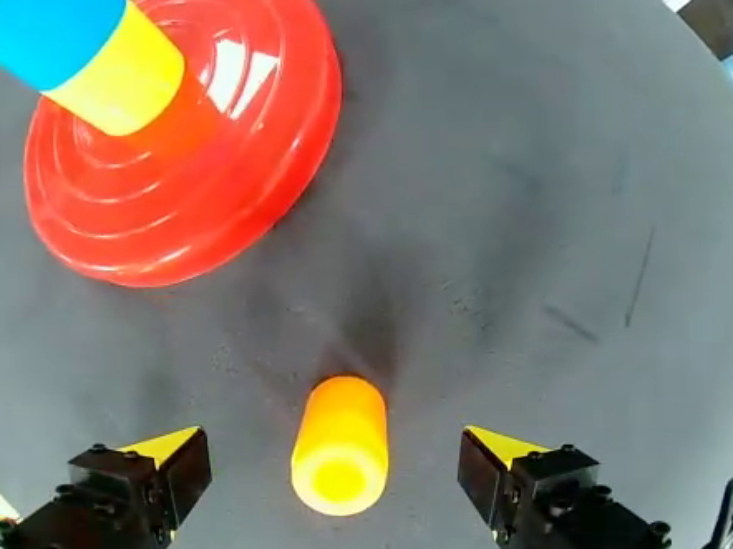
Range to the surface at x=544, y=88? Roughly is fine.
14 centimeters
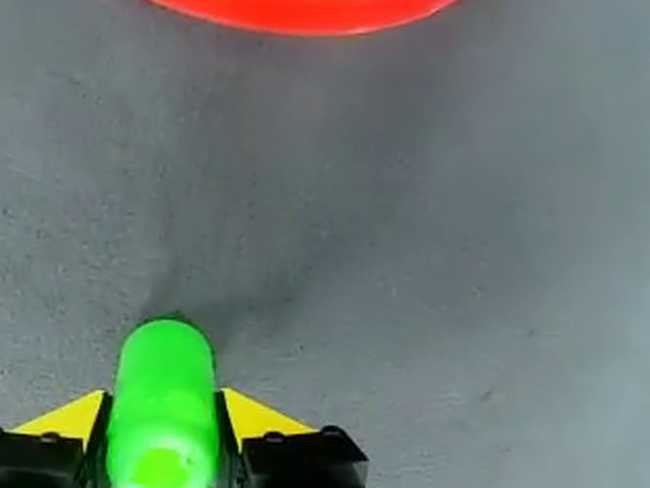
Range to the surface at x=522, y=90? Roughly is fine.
14 centimeters
